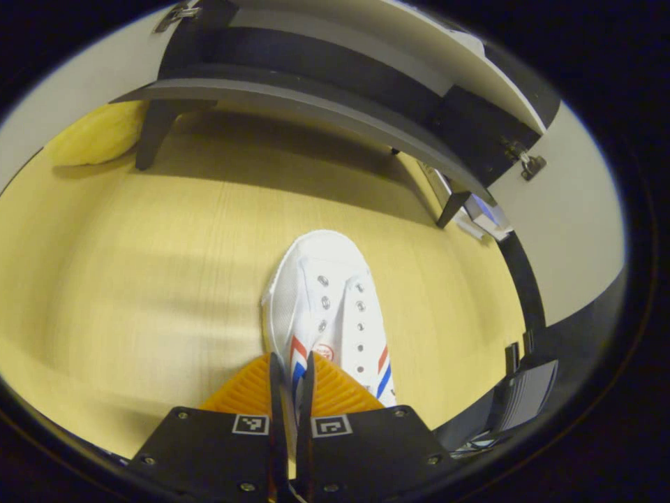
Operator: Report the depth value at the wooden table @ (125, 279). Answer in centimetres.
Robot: 11.3 cm
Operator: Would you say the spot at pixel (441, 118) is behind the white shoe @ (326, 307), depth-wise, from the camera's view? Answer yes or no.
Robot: yes
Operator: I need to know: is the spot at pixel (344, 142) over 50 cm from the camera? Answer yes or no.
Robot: no
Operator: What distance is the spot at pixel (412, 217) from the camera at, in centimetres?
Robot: 33.7 cm
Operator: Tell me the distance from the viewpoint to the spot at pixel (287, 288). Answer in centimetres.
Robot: 15.1 cm
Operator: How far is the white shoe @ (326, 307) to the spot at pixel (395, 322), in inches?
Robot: 3.9 in
